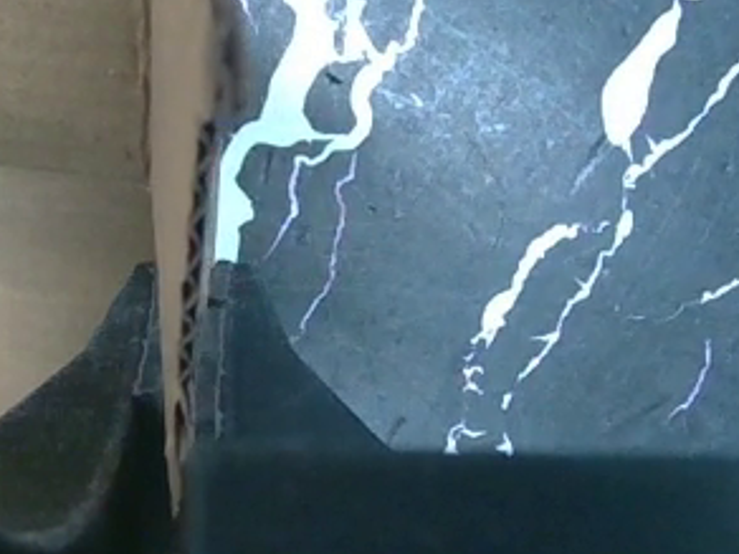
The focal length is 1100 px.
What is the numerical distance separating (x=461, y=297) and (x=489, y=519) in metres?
0.168

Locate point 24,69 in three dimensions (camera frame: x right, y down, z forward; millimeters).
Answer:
(-56, -34, 171)

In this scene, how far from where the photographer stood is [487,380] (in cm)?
20.5

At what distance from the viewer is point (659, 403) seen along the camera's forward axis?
21.1 centimetres

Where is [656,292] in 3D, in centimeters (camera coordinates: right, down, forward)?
(5.1, 0.2, 20.7)

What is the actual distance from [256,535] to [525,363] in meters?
0.176

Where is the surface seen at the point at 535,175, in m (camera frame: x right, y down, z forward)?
(0.029, -0.018, 0.199)

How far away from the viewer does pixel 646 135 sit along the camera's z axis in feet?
0.660

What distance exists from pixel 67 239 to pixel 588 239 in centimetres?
9.2

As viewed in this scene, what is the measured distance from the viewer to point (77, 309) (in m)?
0.184

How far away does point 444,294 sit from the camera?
0.201 metres

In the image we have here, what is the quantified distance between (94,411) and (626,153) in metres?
0.134

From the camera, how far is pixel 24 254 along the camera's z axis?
18.0 cm

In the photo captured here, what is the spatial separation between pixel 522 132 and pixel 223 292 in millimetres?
86

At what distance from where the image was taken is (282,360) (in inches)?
4.11

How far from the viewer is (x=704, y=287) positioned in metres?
0.208

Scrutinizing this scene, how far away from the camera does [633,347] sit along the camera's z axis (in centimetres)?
20.8
